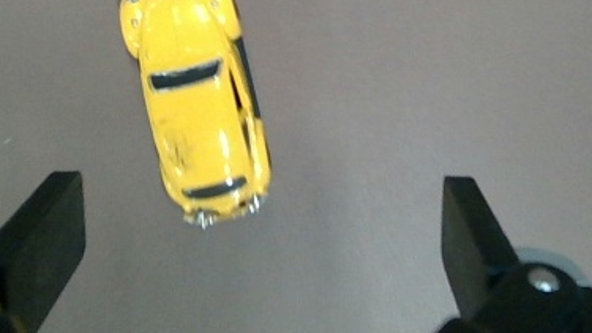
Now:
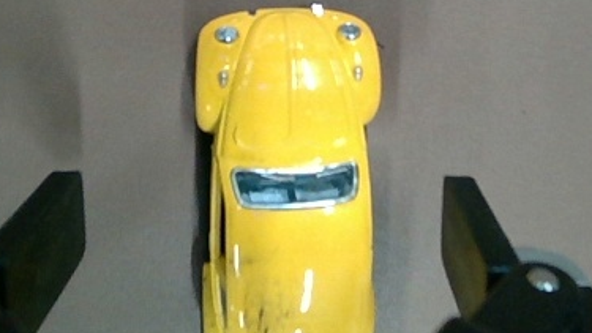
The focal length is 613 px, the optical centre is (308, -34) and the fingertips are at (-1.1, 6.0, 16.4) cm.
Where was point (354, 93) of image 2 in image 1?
[214, 19]
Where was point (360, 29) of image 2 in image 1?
out of view
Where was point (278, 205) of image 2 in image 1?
[175, 89]
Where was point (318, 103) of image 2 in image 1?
[192, 28]
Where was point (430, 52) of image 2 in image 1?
out of view
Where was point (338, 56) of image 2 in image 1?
out of view
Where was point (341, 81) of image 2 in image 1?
[205, 12]
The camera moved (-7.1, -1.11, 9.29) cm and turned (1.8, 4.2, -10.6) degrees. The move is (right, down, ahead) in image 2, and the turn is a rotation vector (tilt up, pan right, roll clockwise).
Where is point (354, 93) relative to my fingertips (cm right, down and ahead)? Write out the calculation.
Match in image 1: (214, 19)
Lens distortion: small
Without the rotation = (214, 19) rotated by (-1.8, -4.2, 10.6) degrees = (157, 17)
Parallax in x = 157 - 354 = -197 px
Pixels from centre = 157 - 308 = -151 px
Depth = (focal length × move right - pixels from centre × move ahead) / parallax = (613 × (-7.1) - (-151) × 9.29) / (-197) = (-4352.3 - (-1402.79)) / (-197) = -2949.51 / (-197) = 15.0 cm
Right of the camera = (x - centre x) × depth / focal length = (354 - 308) × 15.0 / 613 = 1.1 cm
Down from the camera = (y - centre y) × depth / focal length = (93 - (-34)) × 15.0 / 613 = 3.1 cm
Offset = (right, down, depth) - fingertips = (1.1, 3.1, 15.0) - (-1.1, 6.0, 16.4) = (2.2, -2.9, -1.4) cm
Would closing now pinch that exact spot? no
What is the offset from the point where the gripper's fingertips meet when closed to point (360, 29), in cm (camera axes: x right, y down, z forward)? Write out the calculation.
Match in image 1: out of view, so can't triangulate
Depth ≈ 15.7 cm
Right of the camera = (x - centre x) × depth / focal length = (360 - 308) × 15.7 / 613 = 1.3 cm
Down from the camera = (y - centre y) × depth / focal length = (29 - (-34)) × 15.7 / 613 = 1.6 cm
Offset = (right, down, depth) - fingertips = (1.3, 1.6, 15.7) - (-1.1, 6.0, 16.4) = (2.4, -4.4, -0.7) cm
Would closing now pinch that exact spot? no
